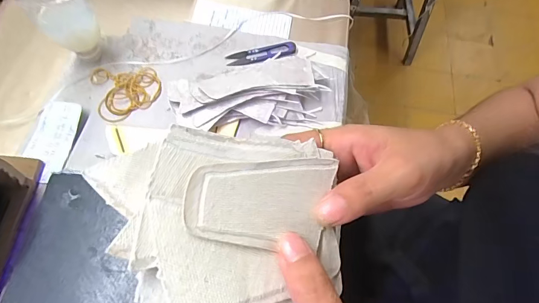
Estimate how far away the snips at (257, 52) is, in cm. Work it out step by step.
Opposite edges: (228, 61), (296, 47)
Real span ≈ 10.0 cm
Span in the image = √((296 − 228)² + (61 − 47)²) = 69 px
Focal length ≈ 360 px
Depth = focal length × real span / span in the image = 360 × 10.0 / 69 = 52.2 cm
